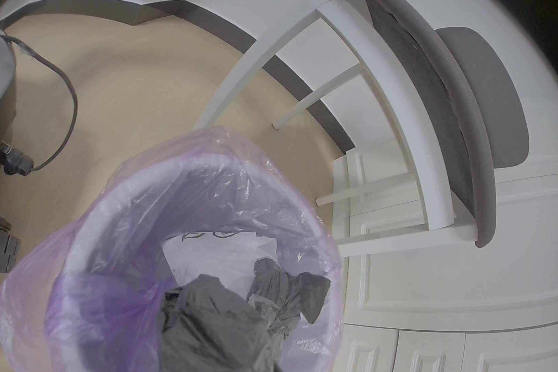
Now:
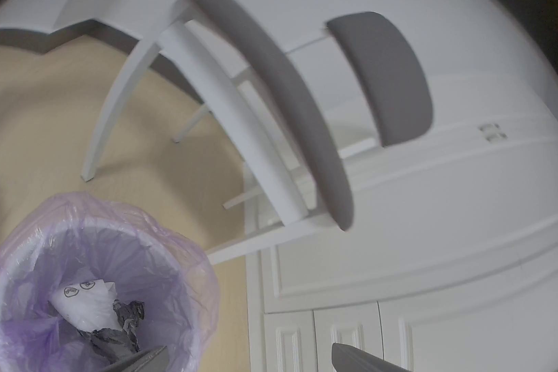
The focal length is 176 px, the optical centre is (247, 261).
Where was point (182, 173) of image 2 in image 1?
[281, 160]
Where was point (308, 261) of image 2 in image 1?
[402, 277]
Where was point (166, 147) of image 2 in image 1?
[267, 131]
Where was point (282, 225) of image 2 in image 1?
[425, 229]
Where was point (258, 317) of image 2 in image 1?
hidden
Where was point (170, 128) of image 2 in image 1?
[270, 114]
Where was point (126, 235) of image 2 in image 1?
[283, 194]
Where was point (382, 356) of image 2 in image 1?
out of view
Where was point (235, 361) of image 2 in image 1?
hidden
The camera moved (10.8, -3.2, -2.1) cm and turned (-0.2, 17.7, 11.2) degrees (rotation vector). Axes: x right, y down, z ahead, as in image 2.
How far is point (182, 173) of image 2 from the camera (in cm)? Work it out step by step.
In image 1: (281, 160)
Lens distortion: too large to triangulate
Depth by eye ≈ 55.2 cm
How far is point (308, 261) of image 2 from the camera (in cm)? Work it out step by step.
In image 1: (402, 277)
Lens distortion: too large to triangulate
Depth by eye ≈ 54.2 cm
